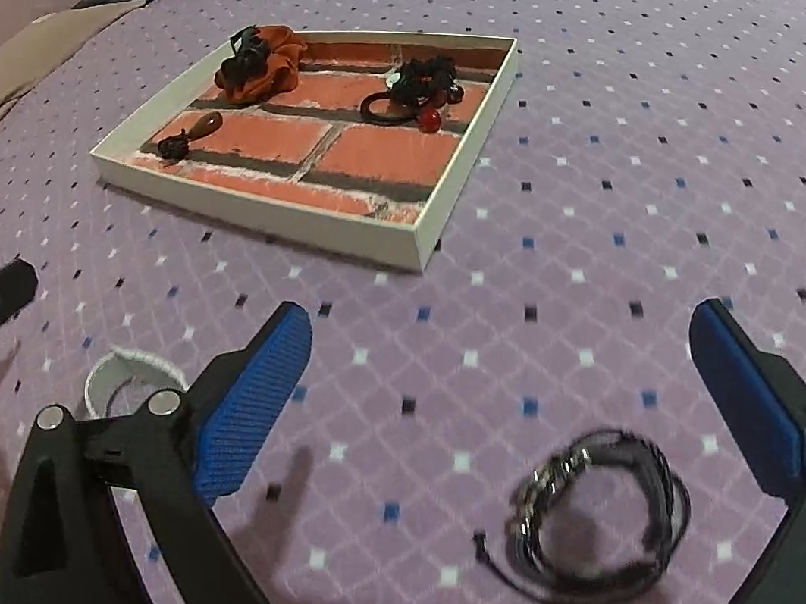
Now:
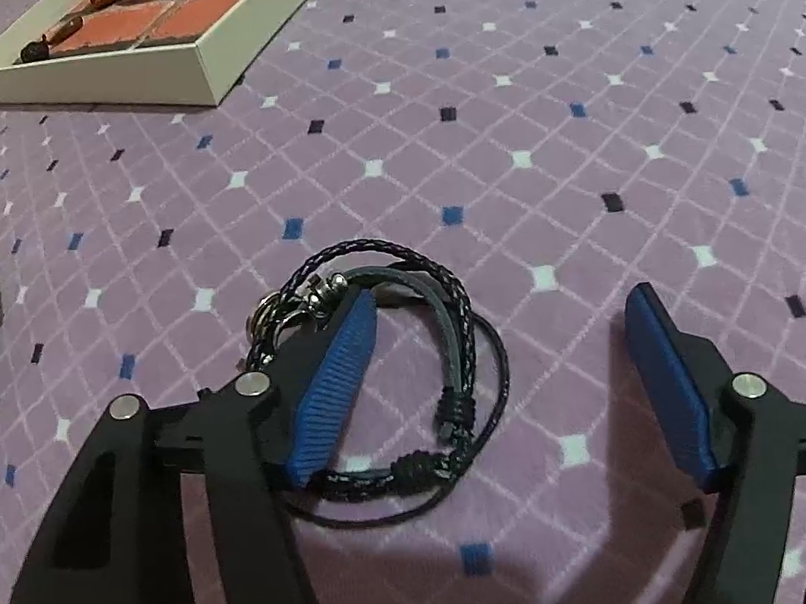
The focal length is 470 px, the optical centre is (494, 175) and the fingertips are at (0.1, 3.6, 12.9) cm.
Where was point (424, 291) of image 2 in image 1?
[644, 462]
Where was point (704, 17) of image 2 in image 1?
out of view
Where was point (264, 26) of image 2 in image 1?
[454, 193]
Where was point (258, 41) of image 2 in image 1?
[450, 207]
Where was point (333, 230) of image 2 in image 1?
[564, 411]
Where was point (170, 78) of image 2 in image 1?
[379, 246]
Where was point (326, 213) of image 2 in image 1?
[556, 396]
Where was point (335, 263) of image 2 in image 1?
[582, 444]
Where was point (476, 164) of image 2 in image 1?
[662, 356]
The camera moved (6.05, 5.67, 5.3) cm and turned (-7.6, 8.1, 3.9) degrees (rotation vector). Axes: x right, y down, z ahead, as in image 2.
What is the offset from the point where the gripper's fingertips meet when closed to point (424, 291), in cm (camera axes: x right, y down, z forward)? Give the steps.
Same point in image 1: (644, 462)
Lens distortion: too large to triangulate
Depth: about 11.9 cm
Right of the camera = (x - centre x) * depth / focal length = (424 - 494) * 11.9 / 470 = -1.8 cm
Down from the camera = (y - centre y) * depth / focal length = (291 - 175) * 11.9 / 470 = 2.9 cm
From the fingertips = (right, down, depth) - fingertips = (-1.8, 2.9, 11.9) - (0.1, 3.6, 12.9) = (-1.9, -0.7, -1.0) cm
Between the fingers? yes
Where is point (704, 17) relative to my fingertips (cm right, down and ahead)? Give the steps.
Same point in image 1: out of view, so can't triangulate
Depth: about 25.9 cm
Right of the camera: about 13.0 cm
Down from the camera: about -9.8 cm
From the fingertips = (right, down, depth) - fingertips = (13.0, -9.8, 25.9) - (0.1, 3.6, 12.9) = (12.9, -13.4, 13.0) cm
Between the fingers? no
